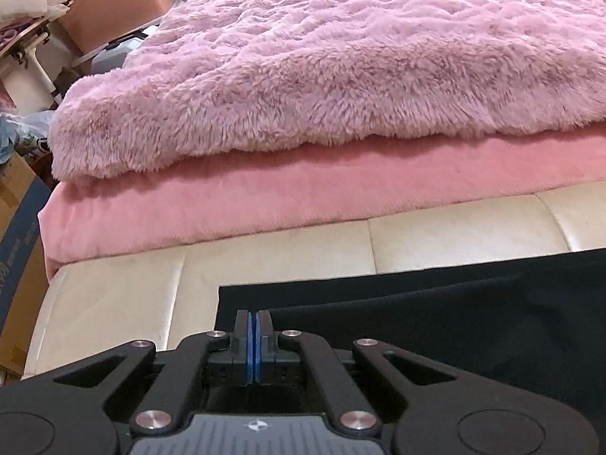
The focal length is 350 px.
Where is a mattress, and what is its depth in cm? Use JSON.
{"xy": [255, 195], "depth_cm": 39.0}
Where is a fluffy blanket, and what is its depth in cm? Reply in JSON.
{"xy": [349, 45], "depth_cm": 33.3}
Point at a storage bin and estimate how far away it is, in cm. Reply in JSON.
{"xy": [115, 8], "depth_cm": 134.7}
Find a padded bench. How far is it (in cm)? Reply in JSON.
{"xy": [125, 297], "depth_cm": 38.4}
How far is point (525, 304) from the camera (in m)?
0.219
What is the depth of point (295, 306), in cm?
30.1
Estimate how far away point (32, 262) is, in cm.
102.9
